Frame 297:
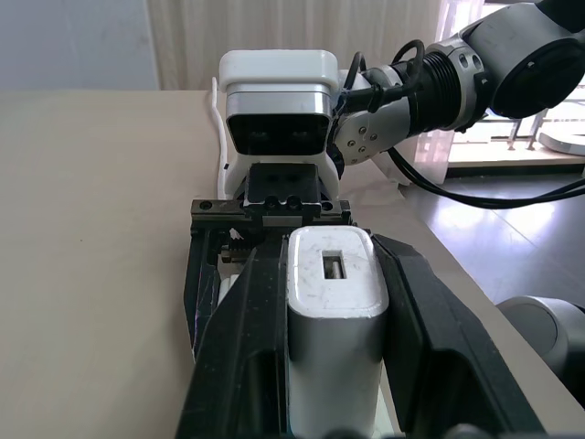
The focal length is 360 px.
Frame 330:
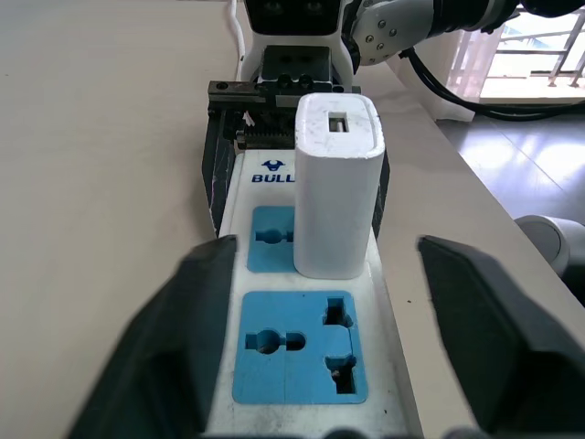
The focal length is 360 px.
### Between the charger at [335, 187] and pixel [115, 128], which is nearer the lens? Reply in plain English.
The charger at [335, 187] is closer.

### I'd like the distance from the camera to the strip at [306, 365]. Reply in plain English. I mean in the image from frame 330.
Somewhere near 10.0 cm.

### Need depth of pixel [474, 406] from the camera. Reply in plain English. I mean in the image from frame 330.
7.9 cm, roughly.

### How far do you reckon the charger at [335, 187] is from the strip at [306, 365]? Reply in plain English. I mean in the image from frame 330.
Somewhere around 5.0 cm.

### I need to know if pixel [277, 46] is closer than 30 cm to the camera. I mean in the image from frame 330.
Yep

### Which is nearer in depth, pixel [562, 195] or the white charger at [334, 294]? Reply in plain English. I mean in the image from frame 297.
That's the white charger at [334, 294].

